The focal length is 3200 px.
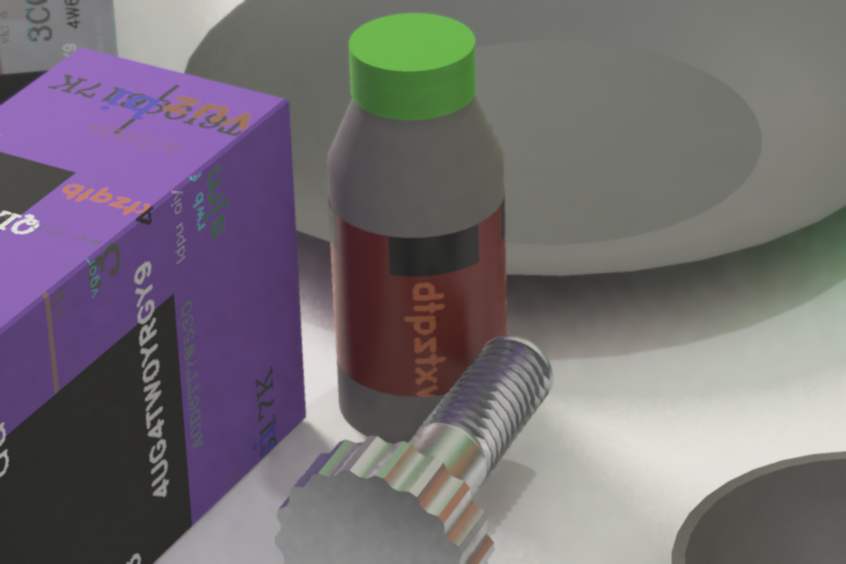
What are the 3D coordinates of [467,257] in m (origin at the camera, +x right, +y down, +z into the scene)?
(0.011, -0.006, 0.771)

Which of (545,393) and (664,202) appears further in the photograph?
(664,202)

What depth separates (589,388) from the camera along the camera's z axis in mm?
816

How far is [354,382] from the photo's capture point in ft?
2.608

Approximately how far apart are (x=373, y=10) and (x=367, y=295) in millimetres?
213

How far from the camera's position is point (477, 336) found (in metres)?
0.784

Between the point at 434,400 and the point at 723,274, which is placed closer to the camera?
the point at 434,400

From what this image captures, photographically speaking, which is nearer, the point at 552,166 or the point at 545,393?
the point at 545,393

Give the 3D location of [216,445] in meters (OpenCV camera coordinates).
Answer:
(-0.050, 0.039, 0.769)

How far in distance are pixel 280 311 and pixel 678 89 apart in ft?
0.675

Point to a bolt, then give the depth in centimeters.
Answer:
[419, 477], 70.5 centimeters

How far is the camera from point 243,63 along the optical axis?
93.6cm

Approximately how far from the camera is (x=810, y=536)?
73.7 centimetres

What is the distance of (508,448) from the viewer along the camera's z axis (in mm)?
794

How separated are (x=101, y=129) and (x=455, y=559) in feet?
0.439

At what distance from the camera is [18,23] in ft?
3.080

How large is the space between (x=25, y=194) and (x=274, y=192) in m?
0.068

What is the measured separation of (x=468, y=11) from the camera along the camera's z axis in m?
0.978
